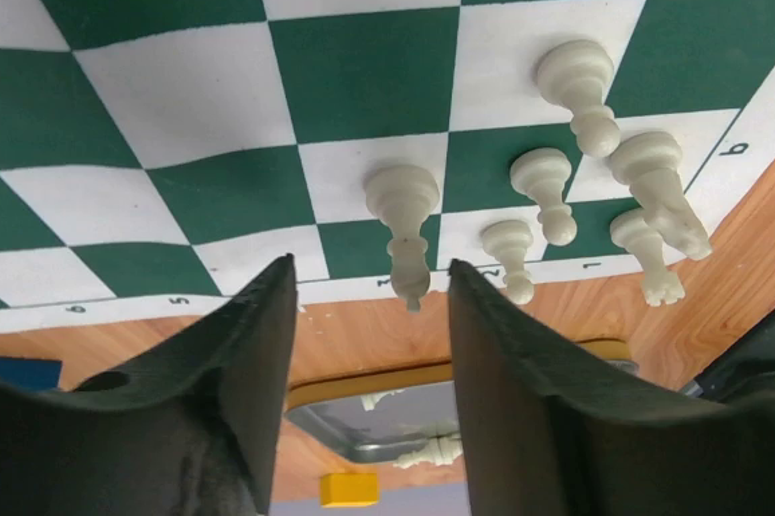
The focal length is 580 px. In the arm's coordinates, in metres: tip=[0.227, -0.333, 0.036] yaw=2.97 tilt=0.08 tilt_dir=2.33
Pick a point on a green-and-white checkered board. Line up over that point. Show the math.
Green-and-white checkered board: at (122, 59)
Spot straight below the gripper: (367, 211)
Gap right in the image ≈ -0.049 m
Gap up in the image ≈ 0.054 m
Image right, in the arm's axes = (cos(yaw), sin(yaw)) = (cos(2.97), sin(2.97)) = (-0.985, 0.171)
Image up, in the arm's axes = (-sin(yaw), cos(yaw)) = (-0.171, -0.985)
Move = gap right × image right + gap up × image up = -0.049 × (-0.985, 0.171) + 0.054 × (-0.171, -0.985) = (0.039, -0.062) m
Target = tip + move = (0.227, -0.333) + (0.039, -0.062) = (0.266, -0.395) m
Length of the move = √(0.039² + (-0.062)²) = 0.073 m
Lined up before moving (within 0.02 m)? 0.073 ≥ 0.02, so no
